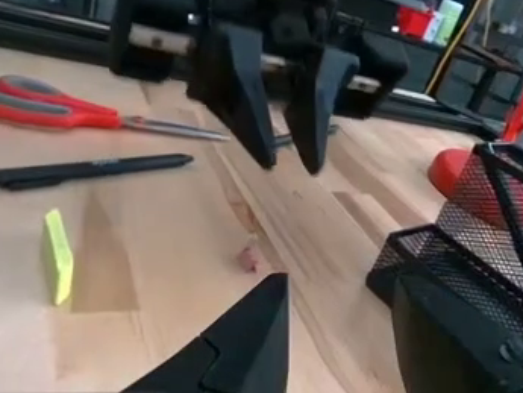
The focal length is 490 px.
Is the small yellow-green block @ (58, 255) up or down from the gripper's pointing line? Down.
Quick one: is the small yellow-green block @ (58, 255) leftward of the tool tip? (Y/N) Y.
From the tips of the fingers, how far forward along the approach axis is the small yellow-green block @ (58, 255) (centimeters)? 10.4 centimeters.
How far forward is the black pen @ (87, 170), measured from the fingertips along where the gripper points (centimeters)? 20.8 centimeters.
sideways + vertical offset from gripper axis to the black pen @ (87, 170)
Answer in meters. 0.149 meters left, 0.032 meters down.
